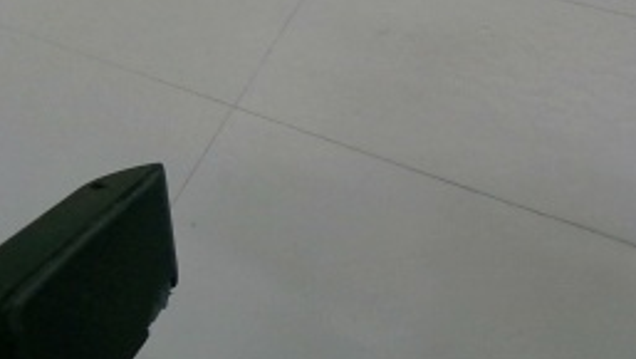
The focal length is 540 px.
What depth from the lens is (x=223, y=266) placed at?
193 millimetres

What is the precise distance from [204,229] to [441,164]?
88 mm

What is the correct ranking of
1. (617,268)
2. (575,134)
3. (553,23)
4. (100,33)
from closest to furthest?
(617,268)
(575,134)
(553,23)
(100,33)

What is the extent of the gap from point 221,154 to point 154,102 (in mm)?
41

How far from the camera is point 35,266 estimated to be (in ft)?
0.22

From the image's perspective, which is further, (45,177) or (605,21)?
(45,177)

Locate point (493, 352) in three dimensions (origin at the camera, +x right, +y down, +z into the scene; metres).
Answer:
(0.054, 0.053, 0.161)

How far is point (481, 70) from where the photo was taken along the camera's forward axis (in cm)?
20.1

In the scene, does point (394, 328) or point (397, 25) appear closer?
point (394, 328)

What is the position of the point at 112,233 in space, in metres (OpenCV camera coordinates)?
(-0.028, 0.007, 0.078)

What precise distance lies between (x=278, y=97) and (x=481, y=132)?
8.1 centimetres

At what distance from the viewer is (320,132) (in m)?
0.21

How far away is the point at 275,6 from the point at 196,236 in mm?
106

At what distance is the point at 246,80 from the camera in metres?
0.22

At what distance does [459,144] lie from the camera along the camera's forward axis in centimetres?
19.1

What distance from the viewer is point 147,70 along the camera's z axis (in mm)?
236

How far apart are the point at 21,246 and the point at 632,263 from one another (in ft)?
0.54

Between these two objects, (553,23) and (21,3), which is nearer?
(553,23)

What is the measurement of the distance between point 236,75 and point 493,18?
108 mm

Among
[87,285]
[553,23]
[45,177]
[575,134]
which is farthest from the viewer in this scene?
[45,177]

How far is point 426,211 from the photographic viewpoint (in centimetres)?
18.4

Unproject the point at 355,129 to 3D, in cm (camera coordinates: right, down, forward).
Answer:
(1.4, -1.9, 20.3)

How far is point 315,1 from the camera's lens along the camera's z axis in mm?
233
